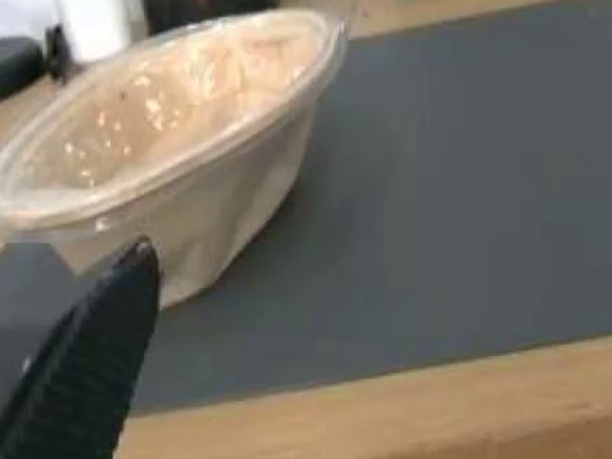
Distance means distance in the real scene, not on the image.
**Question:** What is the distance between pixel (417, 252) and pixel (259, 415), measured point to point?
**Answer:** 0.101 meters

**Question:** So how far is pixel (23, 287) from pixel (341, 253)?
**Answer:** 0.178 meters

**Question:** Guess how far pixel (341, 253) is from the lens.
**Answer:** 0.333 meters

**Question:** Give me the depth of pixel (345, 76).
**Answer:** 0.541 meters

